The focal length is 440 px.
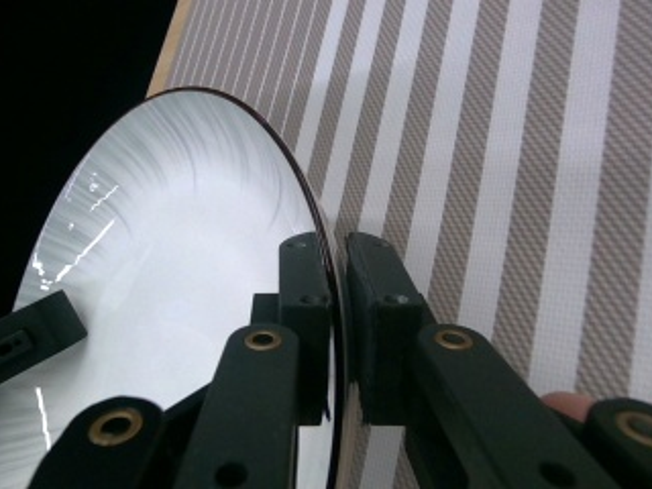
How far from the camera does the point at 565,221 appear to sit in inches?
5.24

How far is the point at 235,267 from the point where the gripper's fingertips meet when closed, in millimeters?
64

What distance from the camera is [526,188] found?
143mm

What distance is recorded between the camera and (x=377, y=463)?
0.476 ft

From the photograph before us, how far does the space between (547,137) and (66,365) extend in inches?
8.50

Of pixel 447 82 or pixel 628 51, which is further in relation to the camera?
pixel 447 82

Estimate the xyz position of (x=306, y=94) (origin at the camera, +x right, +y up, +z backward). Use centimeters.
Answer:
(-1.0, 7.4, -21.7)

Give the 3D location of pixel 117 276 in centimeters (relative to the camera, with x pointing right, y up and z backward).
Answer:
(-9.6, -1.5, -19.7)

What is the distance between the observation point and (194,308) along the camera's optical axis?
17.4 centimetres

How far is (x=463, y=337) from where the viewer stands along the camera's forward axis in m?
0.074

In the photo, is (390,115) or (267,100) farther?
(267,100)

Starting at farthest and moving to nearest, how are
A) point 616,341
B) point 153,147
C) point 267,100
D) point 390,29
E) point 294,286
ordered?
point 267,100 → point 390,29 → point 153,147 → point 616,341 → point 294,286

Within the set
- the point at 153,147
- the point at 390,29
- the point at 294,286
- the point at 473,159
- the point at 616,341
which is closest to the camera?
the point at 294,286

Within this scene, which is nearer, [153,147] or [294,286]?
[294,286]

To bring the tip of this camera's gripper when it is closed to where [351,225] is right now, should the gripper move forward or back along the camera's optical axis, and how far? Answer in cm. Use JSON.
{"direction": "forward", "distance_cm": 6.6}

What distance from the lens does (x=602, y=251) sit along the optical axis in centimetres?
12.6

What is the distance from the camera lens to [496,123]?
6.08 inches

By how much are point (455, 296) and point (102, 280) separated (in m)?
0.155

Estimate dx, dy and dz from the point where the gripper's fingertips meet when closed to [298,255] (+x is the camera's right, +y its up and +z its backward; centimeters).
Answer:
(-0.7, 0.4, 1.7)

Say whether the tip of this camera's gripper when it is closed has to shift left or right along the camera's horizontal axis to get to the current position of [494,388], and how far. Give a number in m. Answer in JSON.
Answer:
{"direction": "right", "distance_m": 0.022}

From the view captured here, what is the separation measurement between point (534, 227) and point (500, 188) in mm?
17

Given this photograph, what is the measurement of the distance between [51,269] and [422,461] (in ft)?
0.647

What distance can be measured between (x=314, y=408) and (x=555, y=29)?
0.481ft

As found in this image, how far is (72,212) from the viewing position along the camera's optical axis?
0.199 metres

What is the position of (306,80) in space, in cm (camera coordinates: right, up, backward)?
(-1.0, 8.2, -22.0)

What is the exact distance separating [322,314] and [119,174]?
0.149m

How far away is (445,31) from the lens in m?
0.178
